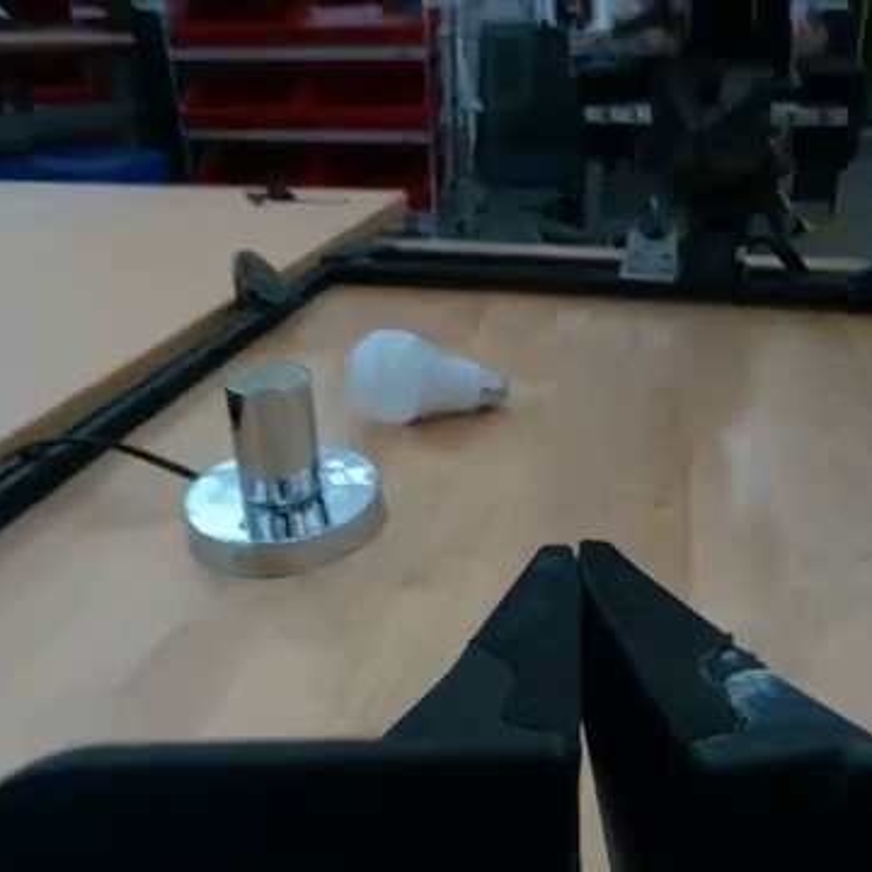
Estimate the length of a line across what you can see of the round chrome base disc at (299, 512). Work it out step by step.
Actual size ≈ 9.4 cm
Edges: (186, 526), (381, 503)
Size in the image = sqrt((381 - 186)^2 + (526 - 503)^2) = 196 px
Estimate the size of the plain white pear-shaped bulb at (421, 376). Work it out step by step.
Actual size ≈ 10.2 cm
Edges: (347, 376), (502, 376)
Size in the image = 502 - 347 = 155 px
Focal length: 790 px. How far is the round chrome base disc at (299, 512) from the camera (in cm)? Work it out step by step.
Distance from the camera = focal length * actual size / size in the image = 790 * 9.4 / 196 = 37.9 cm
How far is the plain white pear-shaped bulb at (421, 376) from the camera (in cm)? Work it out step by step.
Distance from the camera = focal length * actual size / size in the image = 790 * 10.2 / 155 = 52.0 cm
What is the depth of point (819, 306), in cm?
70.1
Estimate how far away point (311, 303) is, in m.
0.73
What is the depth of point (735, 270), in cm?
71.1
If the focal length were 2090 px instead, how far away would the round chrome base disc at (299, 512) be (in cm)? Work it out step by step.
Distance from the camera = focal length * actual size / size in the image = 2090 * 9.4 / 196 = 100.2 cm
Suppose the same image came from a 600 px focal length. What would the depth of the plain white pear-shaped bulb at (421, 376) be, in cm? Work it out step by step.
Distance from the camera = focal length * actual size / size in the image = 600 * 10.2 / 155 = 39.5 cm
